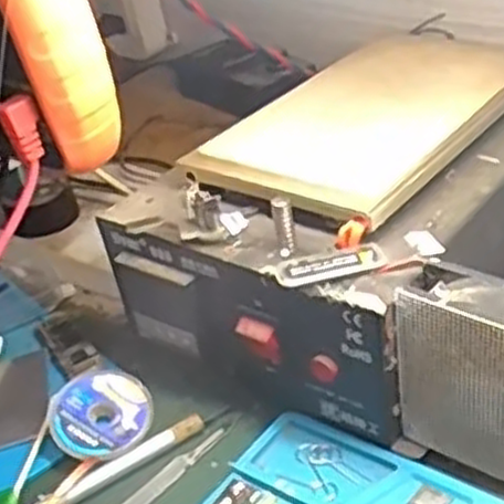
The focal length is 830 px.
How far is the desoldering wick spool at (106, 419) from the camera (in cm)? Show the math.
Opposite edges: (46, 414), (153, 414)
Actual size ~ 5.1 cm
Size in pixels = 153 - 46 = 107 px
Depth = focal length * actual size / size in pixels = 830 * 5.1 / 107 = 39.6 cm
